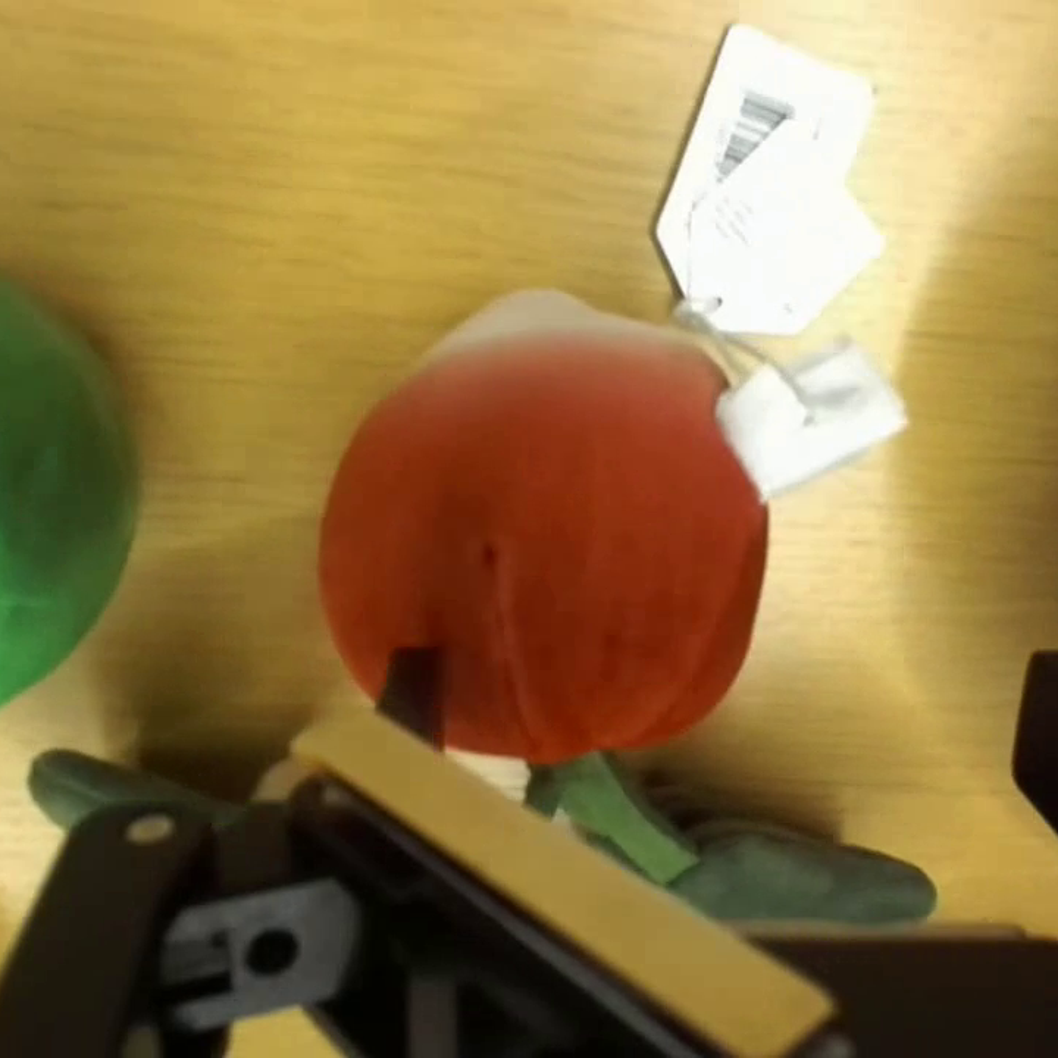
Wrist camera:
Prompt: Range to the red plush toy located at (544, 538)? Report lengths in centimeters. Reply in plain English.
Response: The red plush toy located at (544, 538) appears at a camera distance of 15.5cm.

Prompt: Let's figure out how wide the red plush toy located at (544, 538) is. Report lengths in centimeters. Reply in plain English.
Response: Edge to edge, the red plush toy located at (544, 538) spans 7.1cm.

